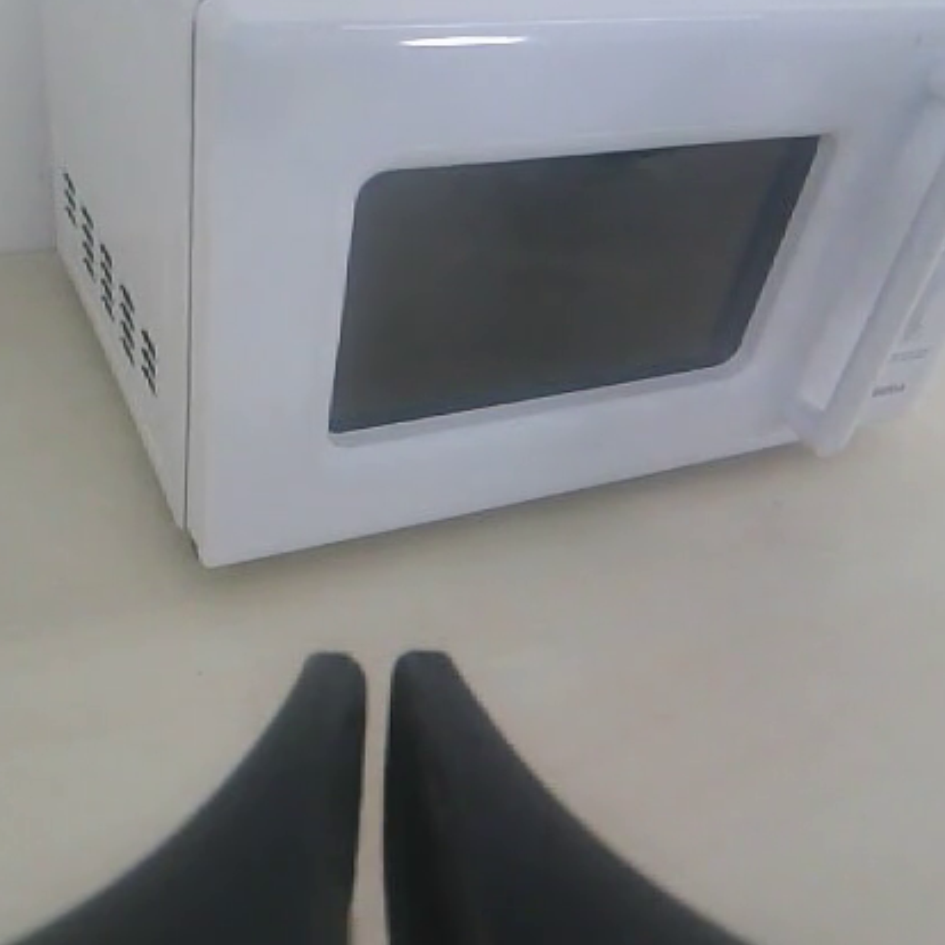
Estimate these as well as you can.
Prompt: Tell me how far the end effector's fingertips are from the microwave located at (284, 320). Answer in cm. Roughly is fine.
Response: 32 cm

